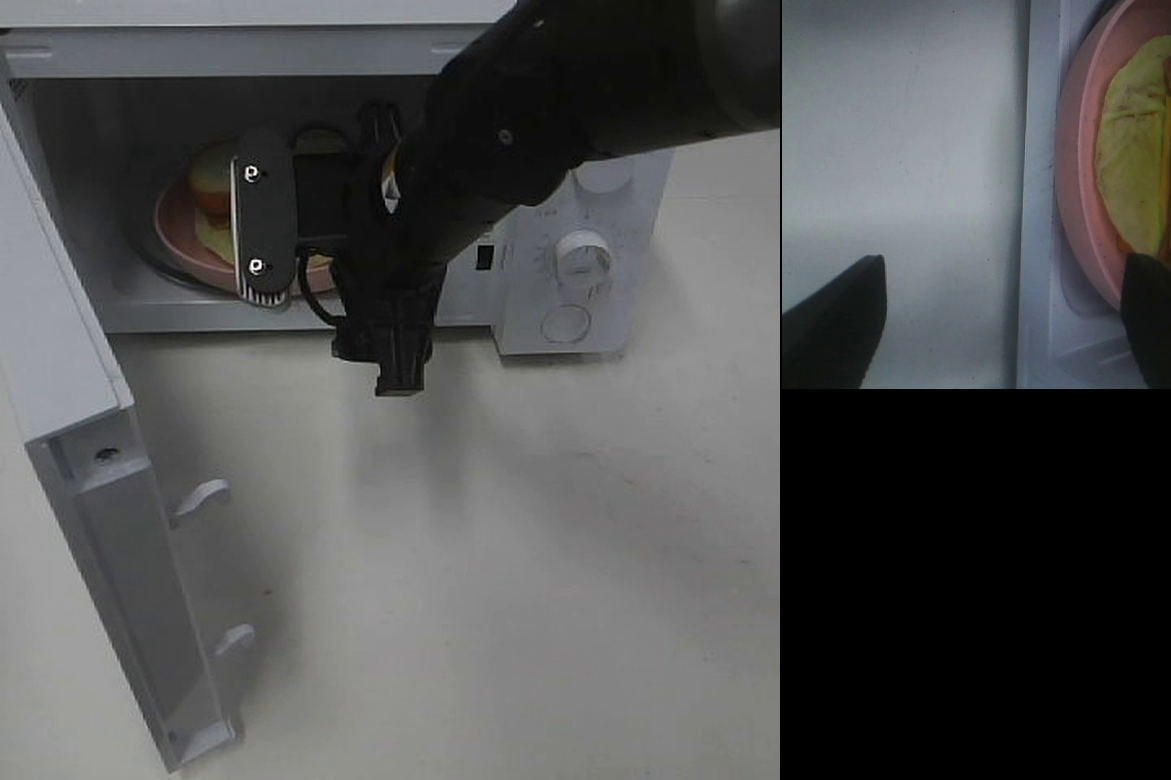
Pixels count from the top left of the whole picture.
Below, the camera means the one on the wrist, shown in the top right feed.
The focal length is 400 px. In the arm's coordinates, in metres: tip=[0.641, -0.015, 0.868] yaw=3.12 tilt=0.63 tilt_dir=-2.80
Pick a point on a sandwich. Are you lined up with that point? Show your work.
Sandwich: at (1168, 162)
Going straight down, the gripper lands at: (873, 207)
Error right in the picture ≈ 0.147 m
Error up in the picture ≈ 0.024 m
Picture right, in the arm's axes = (cos(yaw), sin(yaw)) = (cos(3.12), sin(3.12)) = (-1.000, 0.022)
Picture up, in the arm's axes = (-sin(yaw), cos(yaw)) = (-0.022, -1.000)
Move = error right × picture right + error up × picture up = 0.147 × (-1.000, 0.022) + 0.024 × (-0.022, -1.000) = (-0.148, -0.021) m
New position = tip + move = (0.641, -0.015) + (-0.148, -0.021) = (0.493, -0.036) m
Distance to move = √((-0.148)² + (-0.021)²) = 0.149 m
Lined up (within 0.02 m)? 0.149 ≥ 0.02, so no
